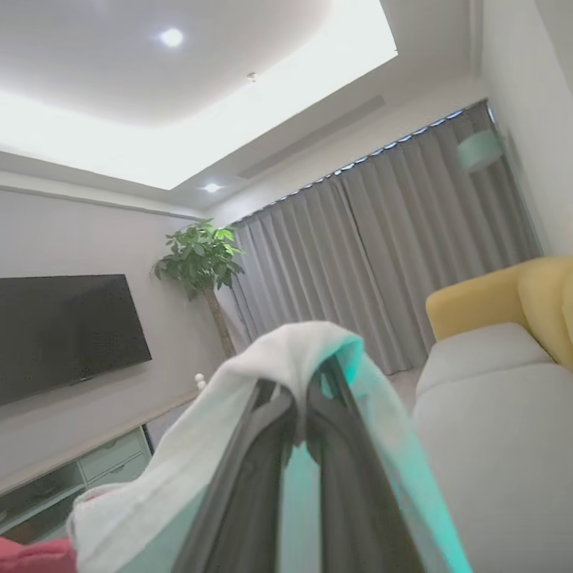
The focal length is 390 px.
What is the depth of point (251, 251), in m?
4.307
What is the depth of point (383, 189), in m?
3.690
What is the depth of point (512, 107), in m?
2.524
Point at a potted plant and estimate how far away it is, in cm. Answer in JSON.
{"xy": [200, 265], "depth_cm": 356.4}
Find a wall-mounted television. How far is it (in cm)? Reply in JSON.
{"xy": [48, 329], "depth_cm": 243.4}
